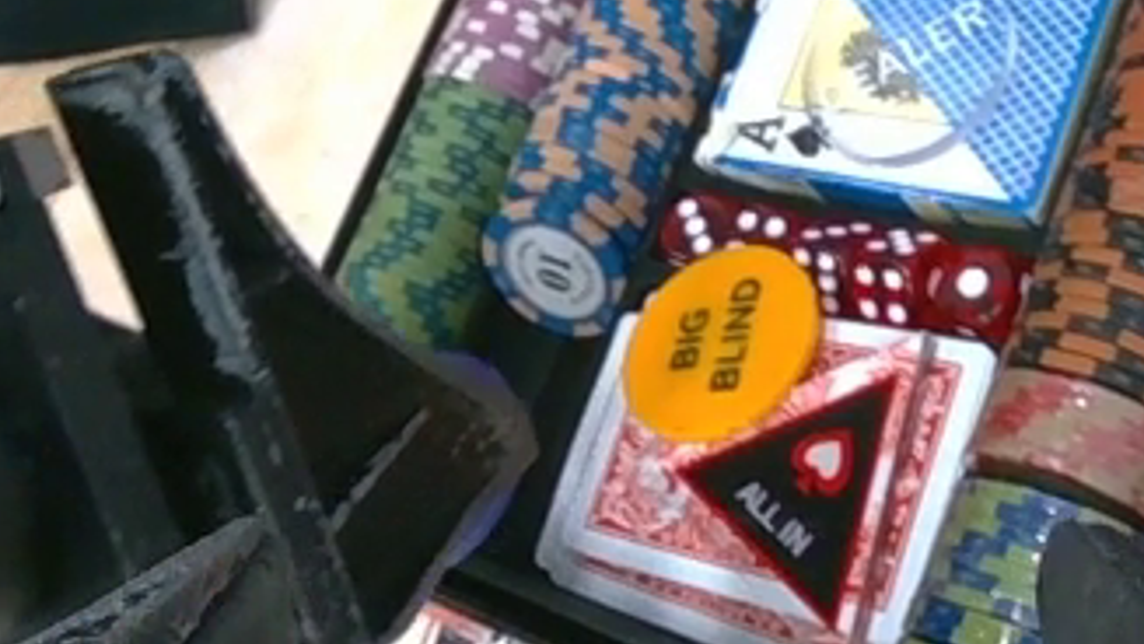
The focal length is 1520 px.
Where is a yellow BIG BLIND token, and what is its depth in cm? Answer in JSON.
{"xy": [729, 327], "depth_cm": 33.1}
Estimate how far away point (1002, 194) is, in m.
0.315
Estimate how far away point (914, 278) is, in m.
0.318
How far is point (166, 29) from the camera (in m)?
0.525
